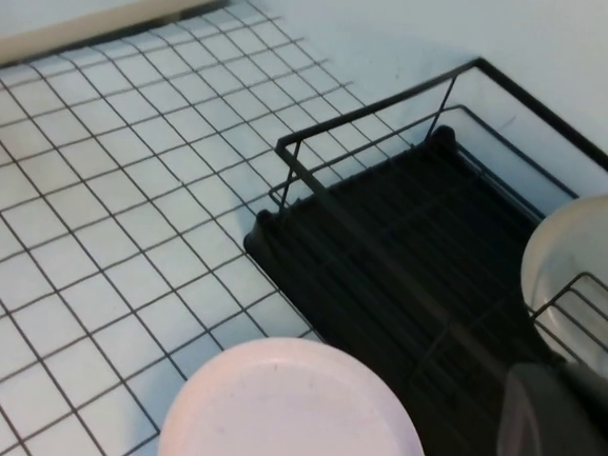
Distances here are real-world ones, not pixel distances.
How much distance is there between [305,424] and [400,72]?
458mm

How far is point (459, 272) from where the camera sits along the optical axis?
61.9 cm

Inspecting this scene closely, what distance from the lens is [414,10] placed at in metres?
0.716

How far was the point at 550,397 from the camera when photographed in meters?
0.098

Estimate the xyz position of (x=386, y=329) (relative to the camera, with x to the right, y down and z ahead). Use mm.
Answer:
(70, 86, 541)

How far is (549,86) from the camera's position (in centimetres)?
64.5

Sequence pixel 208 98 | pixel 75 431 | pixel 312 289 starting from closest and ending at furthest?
pixel 75 431 < pixel 312 289 < pixel 208 98

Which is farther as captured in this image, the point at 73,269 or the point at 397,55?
the point at 397,55

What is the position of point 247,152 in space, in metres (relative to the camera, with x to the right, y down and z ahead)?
(-0.059, -0.079, 0.657)

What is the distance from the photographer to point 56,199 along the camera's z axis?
0.551 metres

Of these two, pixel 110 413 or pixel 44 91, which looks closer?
pixel 110 413

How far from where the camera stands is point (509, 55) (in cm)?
66.0

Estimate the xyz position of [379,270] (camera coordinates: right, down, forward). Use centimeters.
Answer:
(6.9, 3.9, 58.1)

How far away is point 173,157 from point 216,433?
0.938 ft

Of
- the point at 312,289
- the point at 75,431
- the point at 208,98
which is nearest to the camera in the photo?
the point at 75,431

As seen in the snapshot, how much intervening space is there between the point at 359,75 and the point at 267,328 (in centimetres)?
40.9

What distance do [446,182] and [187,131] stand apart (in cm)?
28.5

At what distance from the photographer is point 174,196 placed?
587 millimetres

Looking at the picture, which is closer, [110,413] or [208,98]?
[110,413]

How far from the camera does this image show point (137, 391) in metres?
0.458

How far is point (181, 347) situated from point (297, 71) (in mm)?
413

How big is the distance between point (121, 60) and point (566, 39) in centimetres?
45.7

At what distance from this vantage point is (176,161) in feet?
2.039
